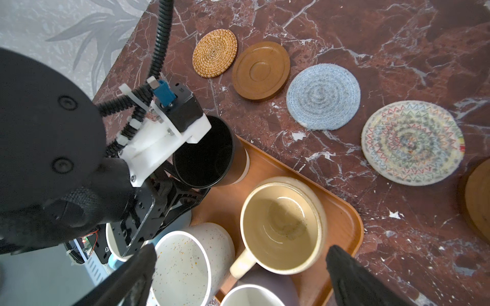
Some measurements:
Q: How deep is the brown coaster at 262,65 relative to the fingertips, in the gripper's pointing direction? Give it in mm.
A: The approach depth from the fingertips to the brown coaster at 262,65 is about 295 millimeters.
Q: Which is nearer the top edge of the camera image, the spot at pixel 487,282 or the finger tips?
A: The finger tips are nearer the top of the camera image than the spot at pixel 487,282.
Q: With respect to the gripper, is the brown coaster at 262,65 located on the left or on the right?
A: To grasp the brown coaster at 262,65, the jaws have to slide right.
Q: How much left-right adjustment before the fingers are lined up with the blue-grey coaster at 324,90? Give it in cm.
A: Lining my fingers up with the blue-grey coaster at 324,90 takes a sideways move of 14.0 centimeters right.
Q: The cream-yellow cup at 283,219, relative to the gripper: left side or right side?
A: Measured against the claw, the cream-yellow cup at 283,219 lies right.
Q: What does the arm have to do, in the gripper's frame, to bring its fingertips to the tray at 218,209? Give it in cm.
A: The TCP reaches the tray at 218,209 after a tool-frame translation of 3.2 centimeters left, 13.0 centimeters down and 16.9 centimeters forward.
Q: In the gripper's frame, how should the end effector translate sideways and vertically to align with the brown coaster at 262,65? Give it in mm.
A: In the tool frame, pointing the fingers straight at the brown coaster at 262,65 calls for a shift of 50 millimeters right and 81 millimeters up.
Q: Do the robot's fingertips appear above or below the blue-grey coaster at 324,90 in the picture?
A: In the picture, the robot's fingertips are below the blue-grey coaster at 324,90.
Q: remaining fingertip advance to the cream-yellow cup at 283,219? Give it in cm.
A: Along where the gripper points, the separation between its tips and the cream-yellow cup at 283,219 is 12.9 centimeters.
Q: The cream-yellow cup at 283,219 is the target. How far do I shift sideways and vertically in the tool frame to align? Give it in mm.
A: Aligning the claw with the cream-yellow cup at 283,219 in the gripper frame takes 70 millimeters right and 112 millimeters down.
